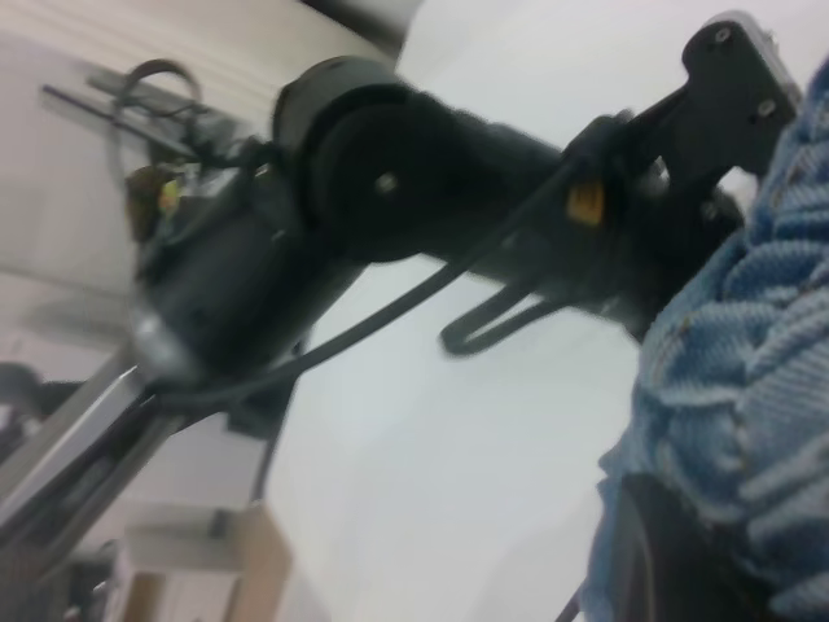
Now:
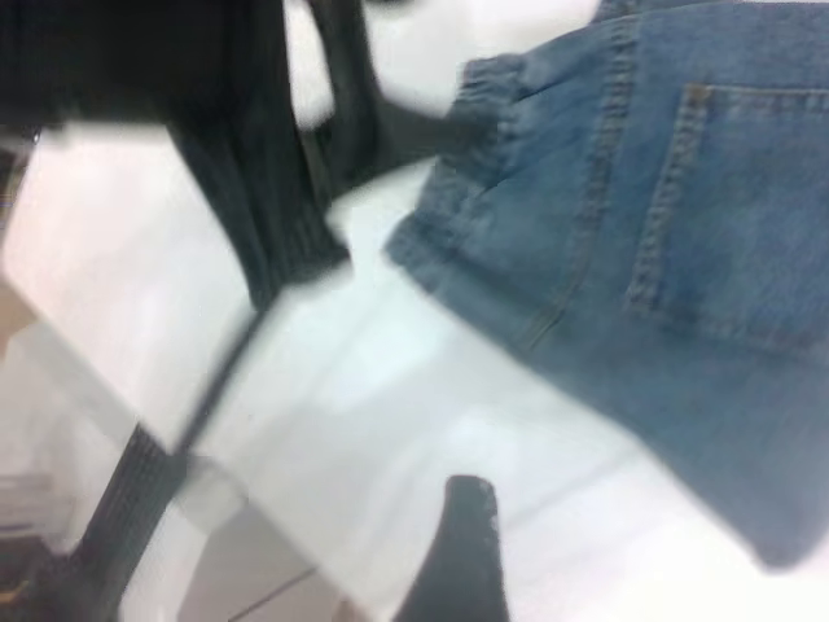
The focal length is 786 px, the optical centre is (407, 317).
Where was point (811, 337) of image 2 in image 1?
out of view
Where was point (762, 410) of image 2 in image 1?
out of view
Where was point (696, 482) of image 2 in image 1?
out of view
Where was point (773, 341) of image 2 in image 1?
out of view
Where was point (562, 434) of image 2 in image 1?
out of view
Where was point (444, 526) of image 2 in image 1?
on the gripper
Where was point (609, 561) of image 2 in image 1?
out of view
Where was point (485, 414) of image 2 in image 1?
out of view
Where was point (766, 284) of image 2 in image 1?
out of view
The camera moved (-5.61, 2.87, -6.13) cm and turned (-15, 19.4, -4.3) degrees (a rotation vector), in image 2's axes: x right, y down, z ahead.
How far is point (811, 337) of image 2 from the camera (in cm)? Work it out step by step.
Same point in image 1: out of view, so can't triangulate
Depth ~ 37.5 cm
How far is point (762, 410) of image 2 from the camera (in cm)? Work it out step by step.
Same point in image 1: out of view, so can't triangulate
Depth ~ 38.9 cm
